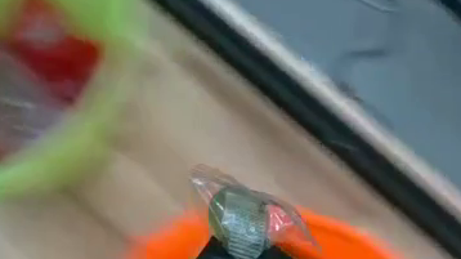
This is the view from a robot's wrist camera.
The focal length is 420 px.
Operator: Can you see whether the orange bucket or the red packet at column 58, row 54 is farther from the camera?
Robot: The red packet.
Operator: is the red packet at column 58, row 54 over 2 cm wide
Robot: Yes.
